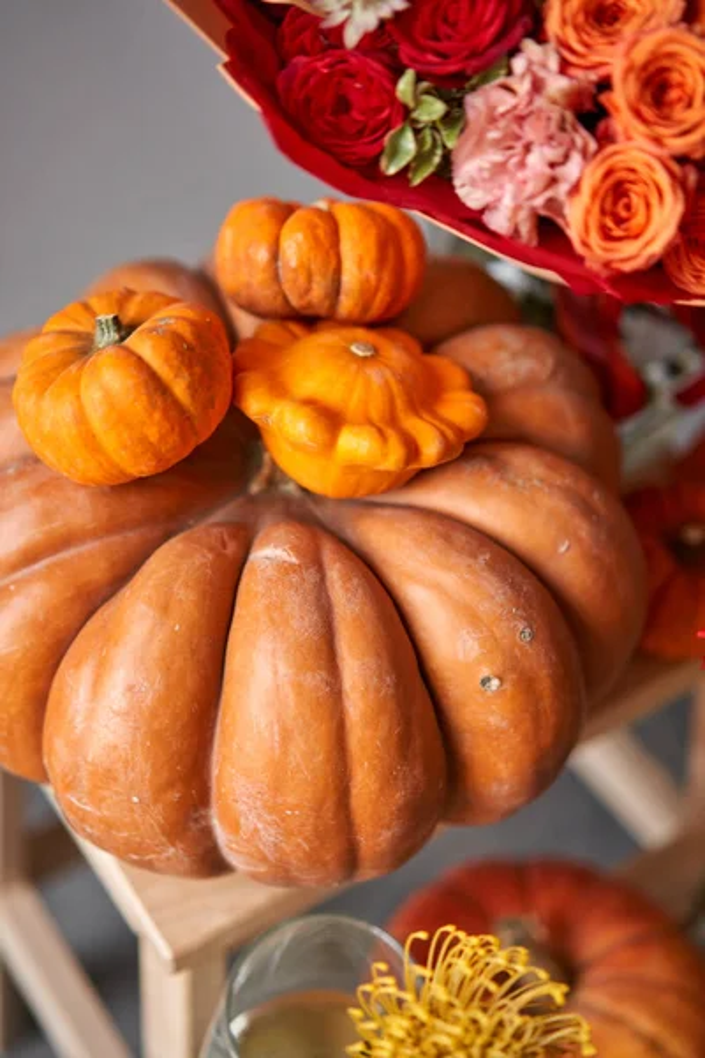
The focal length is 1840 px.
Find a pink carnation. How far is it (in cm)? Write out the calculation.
Position in the image: (524, 145)
Opposite edges: (501, 233), (549, 44)
Apparent size = √((549 − 501)² + (233 − 44)²) = 195 px
Actual size ≈ 7.6 cm
Distance = focal length × actual size / apparent size = 1840 × 7.6 / 195 = 71.7 cm
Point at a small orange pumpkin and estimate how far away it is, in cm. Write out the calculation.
Position in the image: (353, 406)
Opposite edges: (235, 381), (480, 431)
Apparent size = √((480 − 235)² + (431 − 381)²) = 250 px
Actual size ≈ 9.6 cm
Distance = focal length × actual size / apparent size = 1840 × 9.6 / 250 = 70.7 cm
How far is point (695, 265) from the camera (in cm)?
71.9
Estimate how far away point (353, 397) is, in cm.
69.7
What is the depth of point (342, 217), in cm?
72.7
